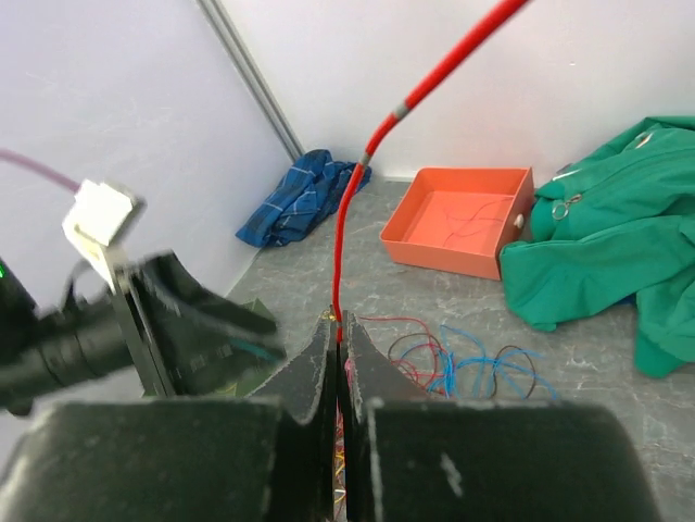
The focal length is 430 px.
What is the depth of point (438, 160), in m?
0.827
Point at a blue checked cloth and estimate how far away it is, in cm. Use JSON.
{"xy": [310, 190], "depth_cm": 88.3}
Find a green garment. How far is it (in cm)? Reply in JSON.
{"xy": [614, 220], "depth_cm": 48.7}
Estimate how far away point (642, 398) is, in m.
0.453
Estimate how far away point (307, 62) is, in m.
0.805
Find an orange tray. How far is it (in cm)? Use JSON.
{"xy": [454, 218], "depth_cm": 74.3}
